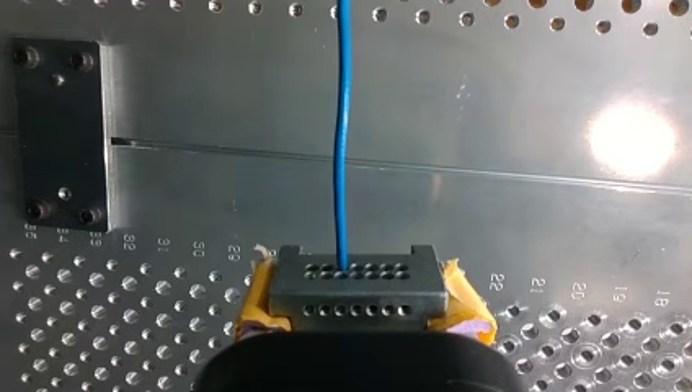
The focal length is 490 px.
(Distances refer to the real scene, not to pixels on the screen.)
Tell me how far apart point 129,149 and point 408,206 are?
15.1 centimetres

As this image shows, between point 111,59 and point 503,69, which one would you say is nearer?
point 503,69

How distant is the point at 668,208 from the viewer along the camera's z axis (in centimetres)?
23.4

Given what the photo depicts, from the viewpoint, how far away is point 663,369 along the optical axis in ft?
0.825

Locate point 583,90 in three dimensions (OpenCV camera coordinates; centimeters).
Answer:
(10.8, -5.5, 22.7)

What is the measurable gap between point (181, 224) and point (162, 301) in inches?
1.89

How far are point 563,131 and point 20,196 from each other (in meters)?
0.290

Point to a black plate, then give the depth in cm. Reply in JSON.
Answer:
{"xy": [59, 134], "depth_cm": 26.1}

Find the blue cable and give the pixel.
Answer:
(341, 164)

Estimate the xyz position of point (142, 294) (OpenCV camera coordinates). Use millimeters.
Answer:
(-117, 48, 281)

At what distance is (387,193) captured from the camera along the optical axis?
9.83 inches

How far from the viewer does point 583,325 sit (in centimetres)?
25.2

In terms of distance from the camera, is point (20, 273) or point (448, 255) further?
point (20, 273)

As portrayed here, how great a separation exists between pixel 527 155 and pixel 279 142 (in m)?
0.122

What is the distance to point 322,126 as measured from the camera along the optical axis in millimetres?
246

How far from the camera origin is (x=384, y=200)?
25.1cm

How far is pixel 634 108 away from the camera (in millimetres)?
226

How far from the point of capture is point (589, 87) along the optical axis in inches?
8.91

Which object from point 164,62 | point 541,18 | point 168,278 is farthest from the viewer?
point 168,278
